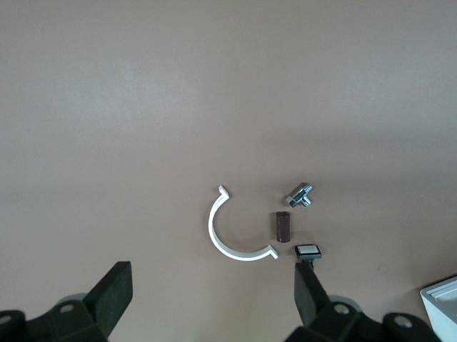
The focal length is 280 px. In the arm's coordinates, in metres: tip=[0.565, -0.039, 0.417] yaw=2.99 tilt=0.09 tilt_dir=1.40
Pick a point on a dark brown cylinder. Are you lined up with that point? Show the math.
Dark brown cylinder: pixel (283, 216)
Going straight down, the gripper lands at: (226, 168)
Error right in the image ≈ 0.117 m
Error up in the image ≈ -0.103 m
Image right, in the arm's axes = (cos(yaw), sin(yaw)) = (cos(2.99), sin(2.99)) = (-0.989, 0.151)
Image up, in the arm's axes = (-sin(yaw), cos(yaw)) = (-0.151, -0.989)
Move = error right · image right + error up · image up = 0.117 · (-0.989, 0.151) + (-0.103) · (-0.151, -0.989) = (-0.100, 0.120) m
Goal = tip + move = (0.565, -0.039) + (-0.100, 0.120) = (0.465, 0.081) m
Length of the move = √((-0.100)² + 0.120²) = 0.156 m
Lined up (within 0.02 m)? 0.156 ≥ 0.02, so no
